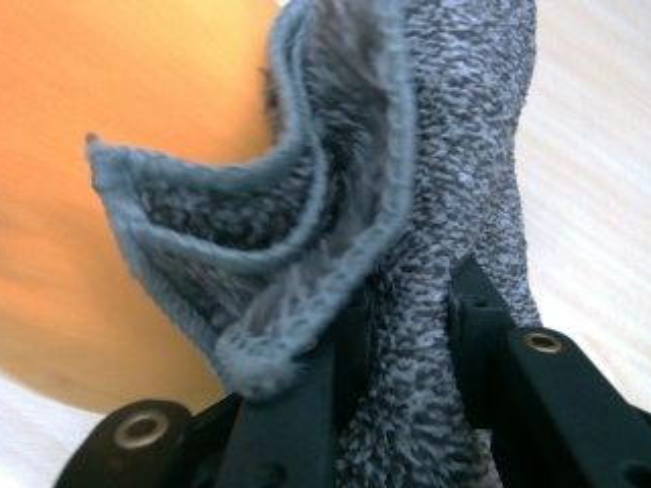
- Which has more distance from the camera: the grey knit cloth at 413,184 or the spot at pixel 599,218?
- The spot at pixel 599,218
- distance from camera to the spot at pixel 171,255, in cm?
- 9.7 cm
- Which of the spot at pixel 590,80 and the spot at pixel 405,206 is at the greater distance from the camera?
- The spot at pixel 590,80
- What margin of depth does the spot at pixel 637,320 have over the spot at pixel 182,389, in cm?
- 4.2 cm
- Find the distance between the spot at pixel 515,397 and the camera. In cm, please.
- 6.4 cm
